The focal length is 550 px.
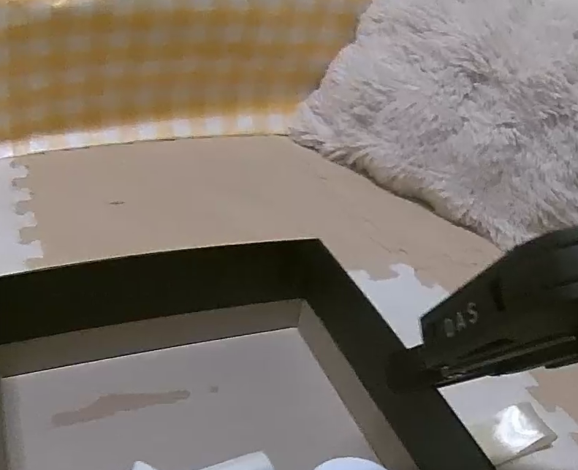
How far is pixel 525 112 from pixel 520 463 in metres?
0.328

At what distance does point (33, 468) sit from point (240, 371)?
131 millimetres

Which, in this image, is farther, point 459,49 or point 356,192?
point 356,192

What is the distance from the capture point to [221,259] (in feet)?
0.979

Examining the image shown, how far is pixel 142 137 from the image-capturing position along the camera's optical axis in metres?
0.576

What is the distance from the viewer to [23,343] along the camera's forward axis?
10.58 inches

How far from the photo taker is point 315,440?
0.895ft

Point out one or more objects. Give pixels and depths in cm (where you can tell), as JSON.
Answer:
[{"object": "black open box", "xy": [154, 286], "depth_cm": 29.0}, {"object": "shaggy cushion", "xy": [490, 74], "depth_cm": 48.2}, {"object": "clear wrapper", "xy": [512, 431]}, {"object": "yellow checked barrier", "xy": [51, 51], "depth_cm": 46.3}]

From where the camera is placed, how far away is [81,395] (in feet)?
0.891

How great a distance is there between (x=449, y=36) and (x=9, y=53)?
0.413 meters

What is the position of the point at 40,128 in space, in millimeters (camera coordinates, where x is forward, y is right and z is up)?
(520, -255, 122)

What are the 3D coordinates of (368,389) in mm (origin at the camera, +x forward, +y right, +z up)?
(274, 41, -80)

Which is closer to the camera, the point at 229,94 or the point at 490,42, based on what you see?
the point at 490,42

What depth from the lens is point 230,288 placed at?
311 millimetres

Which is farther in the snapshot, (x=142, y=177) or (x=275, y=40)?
(x=275, y=40)

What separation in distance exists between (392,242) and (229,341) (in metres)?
0.204

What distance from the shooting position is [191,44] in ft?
1.744

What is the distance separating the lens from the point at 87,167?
50.9 cm
